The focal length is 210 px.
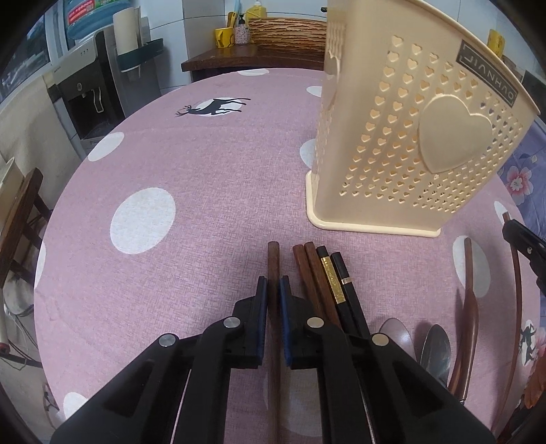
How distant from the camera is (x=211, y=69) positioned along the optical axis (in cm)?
54.7

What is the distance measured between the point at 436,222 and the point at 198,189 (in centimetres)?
20.8

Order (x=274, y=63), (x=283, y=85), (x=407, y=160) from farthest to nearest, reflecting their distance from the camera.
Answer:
(x=274, y=63) > (x=283, y=85) > (x=407, y=160)

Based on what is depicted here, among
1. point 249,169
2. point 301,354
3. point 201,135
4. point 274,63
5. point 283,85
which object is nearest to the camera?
point 301,354

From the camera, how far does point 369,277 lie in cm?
13.3

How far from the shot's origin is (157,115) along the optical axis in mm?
257

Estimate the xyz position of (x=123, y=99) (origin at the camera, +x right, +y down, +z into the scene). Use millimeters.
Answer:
(-515, -443, 472)

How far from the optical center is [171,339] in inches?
2.44

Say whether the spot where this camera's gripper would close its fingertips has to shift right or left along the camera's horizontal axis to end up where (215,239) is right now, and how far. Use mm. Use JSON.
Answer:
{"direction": "left", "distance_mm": 42}

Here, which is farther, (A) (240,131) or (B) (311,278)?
(A) (240,131)

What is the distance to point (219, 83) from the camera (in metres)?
0.321

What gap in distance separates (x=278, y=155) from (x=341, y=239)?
0.105 m

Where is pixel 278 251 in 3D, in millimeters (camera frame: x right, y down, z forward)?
(3, 15, 142)

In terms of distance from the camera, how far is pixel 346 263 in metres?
0.139

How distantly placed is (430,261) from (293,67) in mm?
639

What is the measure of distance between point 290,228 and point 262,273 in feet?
0.131

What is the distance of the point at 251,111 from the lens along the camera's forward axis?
251 mm

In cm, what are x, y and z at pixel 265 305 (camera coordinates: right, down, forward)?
(-0.4, 3.5, 9.2)

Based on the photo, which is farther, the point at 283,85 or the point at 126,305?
the point at 283,85

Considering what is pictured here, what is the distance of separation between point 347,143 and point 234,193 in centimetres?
10.5

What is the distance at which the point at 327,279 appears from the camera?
127 millimetres

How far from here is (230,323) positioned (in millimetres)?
74

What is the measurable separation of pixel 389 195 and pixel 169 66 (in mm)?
898

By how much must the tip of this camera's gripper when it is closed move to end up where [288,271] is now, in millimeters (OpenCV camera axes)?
(10, -7, 5)

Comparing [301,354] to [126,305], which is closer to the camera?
[301,354]

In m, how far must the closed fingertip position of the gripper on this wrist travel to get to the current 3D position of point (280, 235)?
0.036

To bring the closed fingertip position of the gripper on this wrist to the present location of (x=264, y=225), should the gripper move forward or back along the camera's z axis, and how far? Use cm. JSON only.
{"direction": "forward", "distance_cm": 2.4}
